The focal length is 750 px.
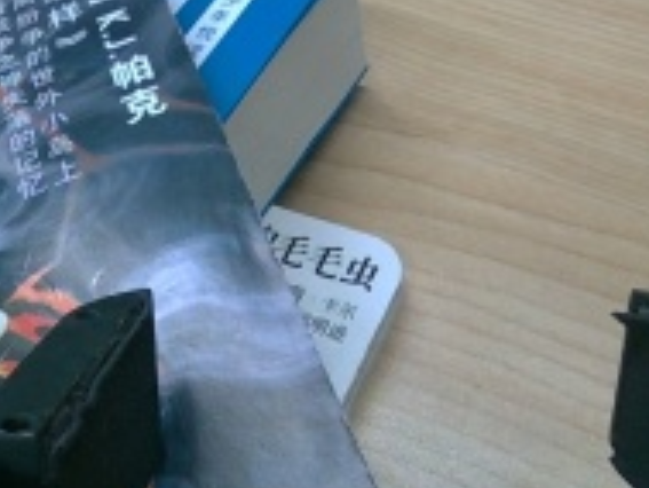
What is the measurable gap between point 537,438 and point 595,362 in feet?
0.067

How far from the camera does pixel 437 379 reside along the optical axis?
15.4 centimetres

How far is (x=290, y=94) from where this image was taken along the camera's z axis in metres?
0.163

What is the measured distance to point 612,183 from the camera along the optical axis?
0.570 feet

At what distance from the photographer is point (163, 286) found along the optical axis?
0.376 ft

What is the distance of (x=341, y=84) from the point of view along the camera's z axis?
0.614ft

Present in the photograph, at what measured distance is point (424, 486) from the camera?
0.142m

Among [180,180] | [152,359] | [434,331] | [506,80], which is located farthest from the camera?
[506,80]

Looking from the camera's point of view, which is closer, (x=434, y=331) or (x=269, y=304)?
(x=269, y=304)

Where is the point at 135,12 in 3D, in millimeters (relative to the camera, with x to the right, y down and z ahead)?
(-39, -47, 155)

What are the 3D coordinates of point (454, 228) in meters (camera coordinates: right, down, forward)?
(0.030, -0.003, 0.174)

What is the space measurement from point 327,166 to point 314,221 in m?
0.027

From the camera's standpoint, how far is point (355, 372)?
14.6cm

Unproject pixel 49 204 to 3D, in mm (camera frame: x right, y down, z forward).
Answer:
(-50, -7, 137)

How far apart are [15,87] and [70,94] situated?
1.2 cm

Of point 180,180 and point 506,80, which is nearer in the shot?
point 180,180

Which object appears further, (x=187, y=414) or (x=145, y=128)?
(x=145, y=128)

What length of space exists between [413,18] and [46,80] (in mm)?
108

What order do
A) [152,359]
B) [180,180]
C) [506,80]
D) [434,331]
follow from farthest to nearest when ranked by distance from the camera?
[506,80]
[434,331]
[180,180]
[152,359]

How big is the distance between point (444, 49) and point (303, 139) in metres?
0.055

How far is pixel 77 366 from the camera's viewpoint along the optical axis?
0.250ft

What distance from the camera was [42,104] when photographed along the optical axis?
148 millimetres
